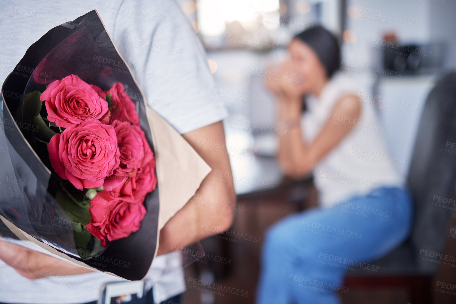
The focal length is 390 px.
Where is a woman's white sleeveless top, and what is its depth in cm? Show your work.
Location: (352, 151)
Edges: (329, 79), (362, 193)
Size in the image = sqrt((362 - 329)**2 + (193 - 79)**2) = 119 px
Physical size ~ 38.3 cm
Distance from the camera = focal length * physical size / size in the image = 390 * 38.3 / 119 = 125.5 cm
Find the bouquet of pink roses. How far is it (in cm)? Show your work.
Location: (100, 152)
Edges: (71, 74), (129, 234)
Size in the image = sqrt((129 - 71)**2 + (234 - 74)**2) = 170 px
Physical size ~ 18.9 cm
Distance from the camera = focal length * physical size / size in the image = 390 * 18.9 / 170 = 43.4 cm
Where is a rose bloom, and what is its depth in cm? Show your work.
Location: (84, 153)
Edges: (52, 165), (117, 142)
Size in the image = sqrt((117 - 52)**2 + (165 - 142)**2) = 69 px
Physical size ~ 7.5 cm
Distance from the camera = focal length * physical size / size in the image = 390 * 7.5 / 69 = 42.4 cm
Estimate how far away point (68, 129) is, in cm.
41.5
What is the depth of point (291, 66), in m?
1.338
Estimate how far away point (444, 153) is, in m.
0.922
